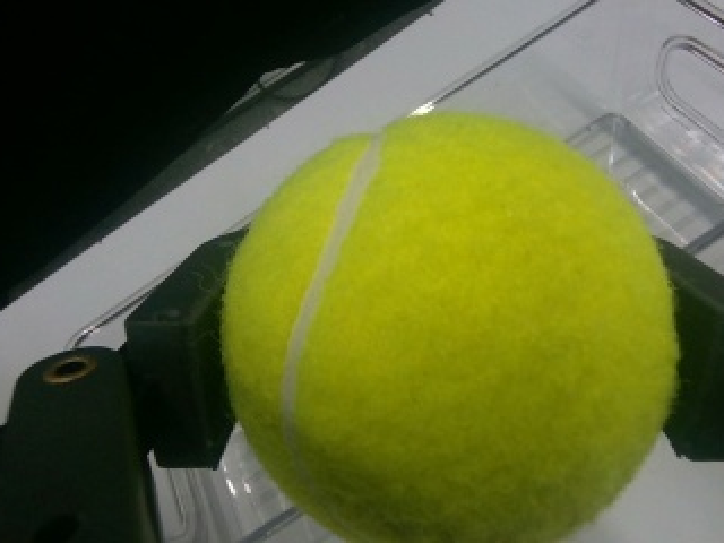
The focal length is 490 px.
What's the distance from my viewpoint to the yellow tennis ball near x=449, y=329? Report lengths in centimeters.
5.7 cm
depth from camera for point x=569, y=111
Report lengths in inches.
9.6 in
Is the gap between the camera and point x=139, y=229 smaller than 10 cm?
no
